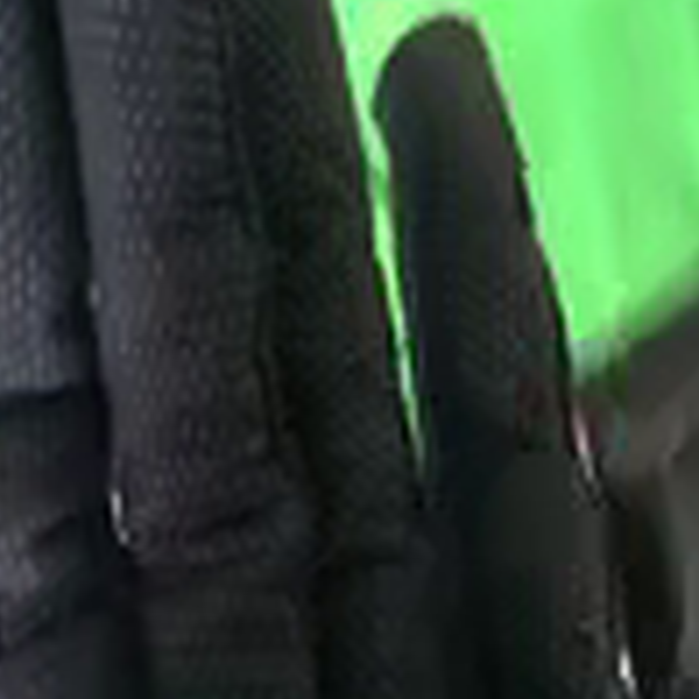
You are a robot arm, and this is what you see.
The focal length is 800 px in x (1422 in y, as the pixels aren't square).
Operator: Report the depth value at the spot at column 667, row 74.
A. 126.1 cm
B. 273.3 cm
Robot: A
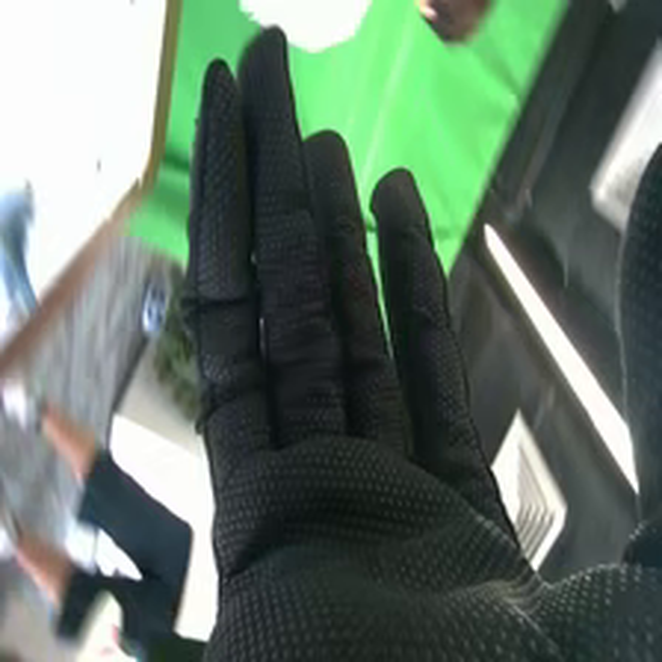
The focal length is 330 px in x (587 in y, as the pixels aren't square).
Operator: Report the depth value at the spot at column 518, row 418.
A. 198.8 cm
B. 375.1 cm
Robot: A
